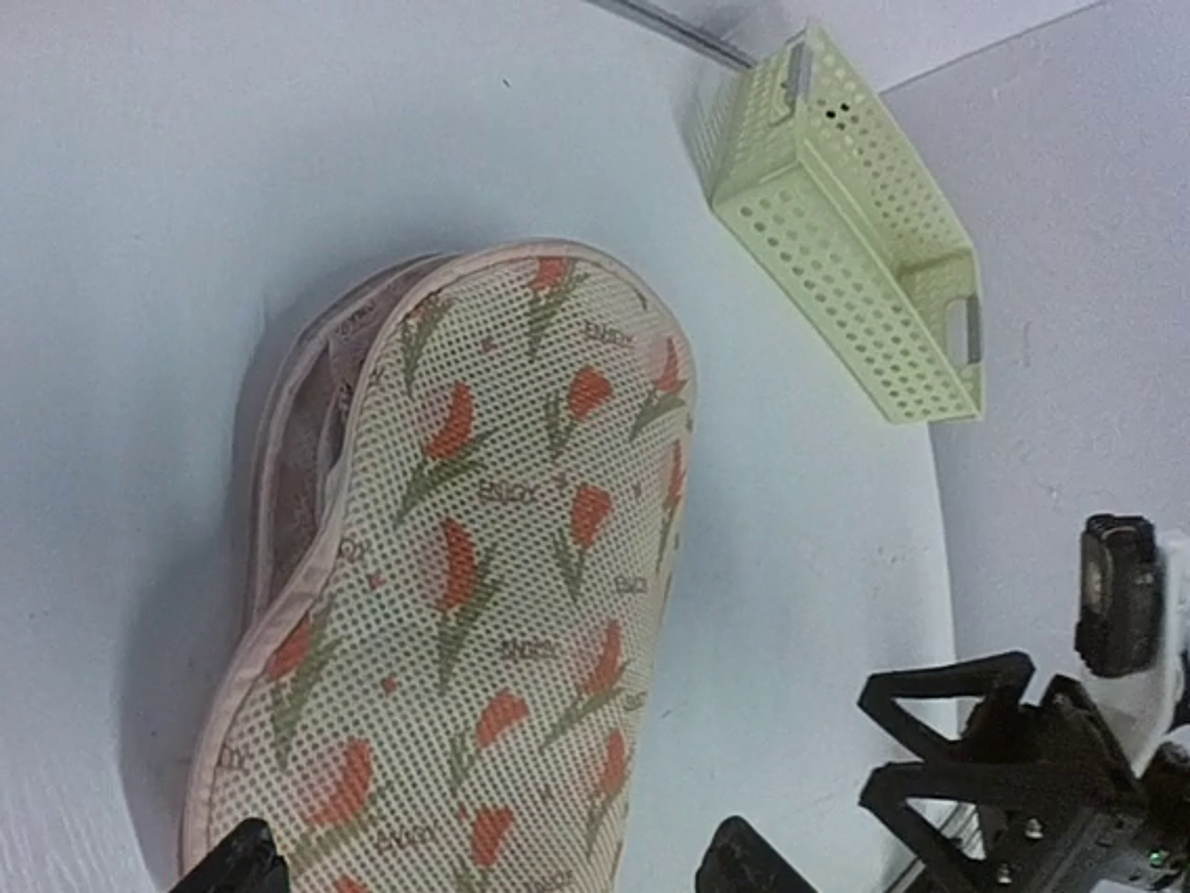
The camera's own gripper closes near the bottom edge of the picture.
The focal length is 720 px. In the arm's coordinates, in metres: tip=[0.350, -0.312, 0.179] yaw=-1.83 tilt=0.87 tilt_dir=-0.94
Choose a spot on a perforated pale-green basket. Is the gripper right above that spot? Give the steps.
Perforated pale-green basket: at (820, 183)
Where the gripper would land: (253, 745)
Gap right in the picture ≈ 0.286 m
Gap up in the picture ≈ 0.282 m
Picture right, in the arm's axes = (cos(yaw), sin(yaw)) = (cos(-1.83), sin(-1.83)) = (-0.256, -0.967)
Picture up, in the arm's axes = (-sin(yaw), cos(yaw)) = (0.967, -0.256)
Move = gap right * picture right + gap up * picture up = 0.286 * (-0.256, -0.967) + 0.282 * (0.967, -0.256) = (0.199, -0.349) m
Target = tip + move = (0.350, -0.312) + (0.199, -0.349) = (0.549, -0.661) m
Distance to move = sqrt(0.199^2 + (-0.349)^2) = 0.402 m
Lined up (within 0.02 m)? 0.402 >= 0.02, so no
